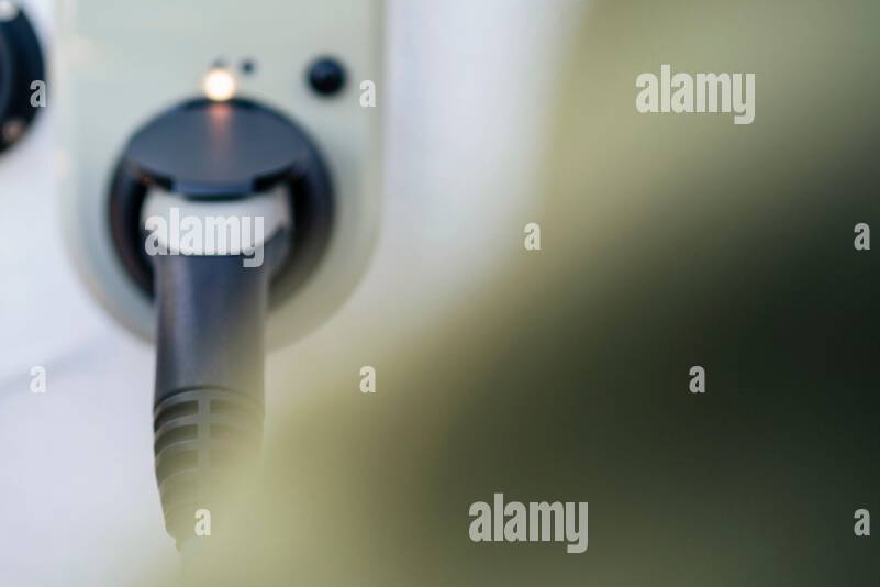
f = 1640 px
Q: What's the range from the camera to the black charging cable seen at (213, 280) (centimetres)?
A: 81.3 centimeters.
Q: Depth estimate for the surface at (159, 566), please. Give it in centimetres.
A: 93.8 centimeters.
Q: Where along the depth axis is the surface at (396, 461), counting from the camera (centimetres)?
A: 92.2 centimeters.
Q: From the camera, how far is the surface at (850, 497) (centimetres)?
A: 88.9 centimeters.
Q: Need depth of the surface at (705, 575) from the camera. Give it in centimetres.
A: 89.2 centimeters.
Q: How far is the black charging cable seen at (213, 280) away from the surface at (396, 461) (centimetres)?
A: 18.0 centimeters.
